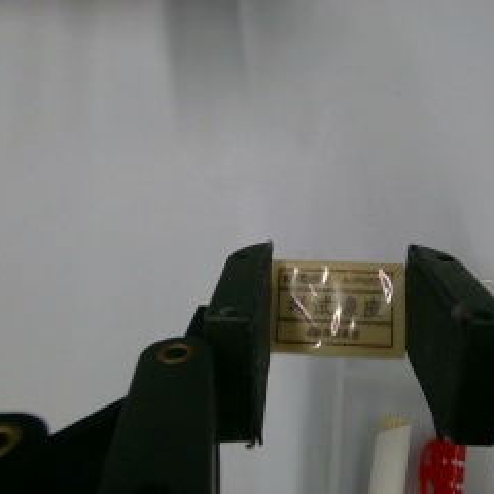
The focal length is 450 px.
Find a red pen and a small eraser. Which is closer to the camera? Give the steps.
Red pen: at (449, 464), depth ≈ 16.7 cm
Small eraser: at (336, 309), depth ≈ 9.6 cm
Comparison: 9.6 < 16.7
Answer: small eraser
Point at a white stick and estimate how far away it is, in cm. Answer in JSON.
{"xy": [387, 455], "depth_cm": 16.6}
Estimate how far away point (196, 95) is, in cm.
23.3
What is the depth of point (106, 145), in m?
0.221
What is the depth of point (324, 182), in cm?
21.9
